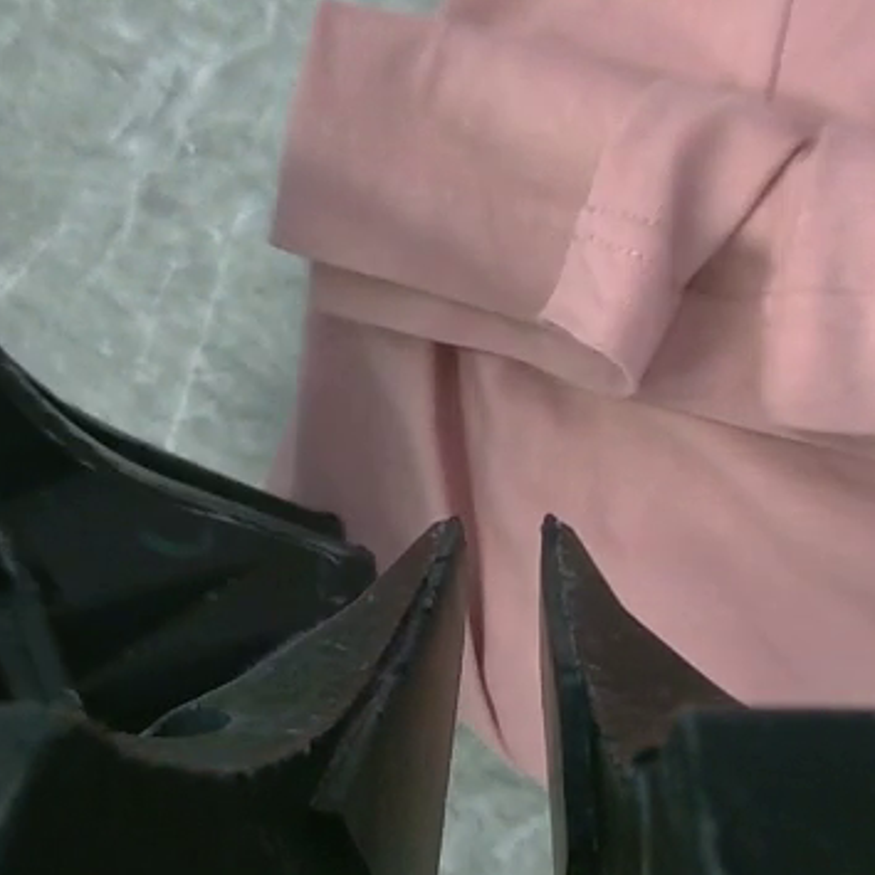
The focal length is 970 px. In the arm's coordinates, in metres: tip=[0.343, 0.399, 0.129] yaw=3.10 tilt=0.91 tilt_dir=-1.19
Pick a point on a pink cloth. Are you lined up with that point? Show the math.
Pink cloth: at (814, 223)
Spot straight below the gripper: (683, 485)
Offset right in the picture: about 0.033 m
Offset up in the picture: about 0.054 m
Picture right, in the arm's axes = (cos(yaw), sin(yaw)) = (cos(3.10), sin(3.10)) = (-0.999, 0.042)
Picture up, in the arm's axes = (-sin(yaw), cos(yaw)) = (-0.042, -0.999)
Move = offset right * picture right + offset up * picture up = 0.033 * (-0.999, 0.042) + 0.054 * (-0.042, -0.999) = (-0.035, -0.053) m
New position = tip + move = (0.343, 0.399) + (-0.035, -0.053) = (0.308, 0.346) m
Distance to move = sqrt((-0.035)^2 + (-0.053)^2) = 0.064 m
Lined up (within 0.02 m)? 0.064 >= 0.02, so no
